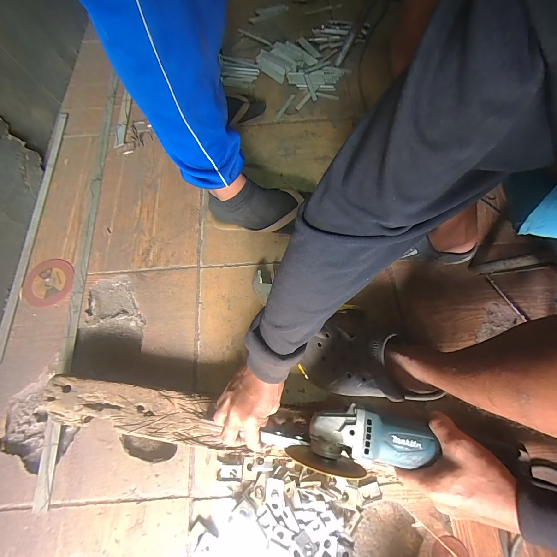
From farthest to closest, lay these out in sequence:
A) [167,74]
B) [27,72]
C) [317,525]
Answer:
[27,72]
[317,525]
[167,74]

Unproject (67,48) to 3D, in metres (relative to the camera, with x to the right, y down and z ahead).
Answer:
(-0.620, -0.675, 0.785)

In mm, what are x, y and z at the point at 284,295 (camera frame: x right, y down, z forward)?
(7, 19, 298)

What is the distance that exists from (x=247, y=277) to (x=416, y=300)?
0.35 meters

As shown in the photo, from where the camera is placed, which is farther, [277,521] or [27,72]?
[27,72]

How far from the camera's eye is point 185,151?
40.2 cm

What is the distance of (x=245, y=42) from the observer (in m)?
0.86

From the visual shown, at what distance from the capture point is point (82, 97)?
77.6 cm

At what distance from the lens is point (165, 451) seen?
1.493 ft

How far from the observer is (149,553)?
15.99 inches

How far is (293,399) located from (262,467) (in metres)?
0.11

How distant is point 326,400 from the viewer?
0.47 metres

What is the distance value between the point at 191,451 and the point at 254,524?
145 millimetres

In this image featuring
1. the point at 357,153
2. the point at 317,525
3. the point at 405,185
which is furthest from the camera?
the point at 317,525

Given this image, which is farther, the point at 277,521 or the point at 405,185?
the point at 277,521

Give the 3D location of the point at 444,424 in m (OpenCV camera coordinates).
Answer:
(0.196, 0.172, 0.315)

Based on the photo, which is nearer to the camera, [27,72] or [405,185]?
[405,185]

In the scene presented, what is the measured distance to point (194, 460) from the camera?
0.45 metres

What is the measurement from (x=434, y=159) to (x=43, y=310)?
70.8 centimetres

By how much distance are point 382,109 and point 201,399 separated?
0.45 m

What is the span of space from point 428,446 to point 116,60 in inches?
22.26

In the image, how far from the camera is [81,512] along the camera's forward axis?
0.43 meters

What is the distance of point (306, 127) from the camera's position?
711 mm
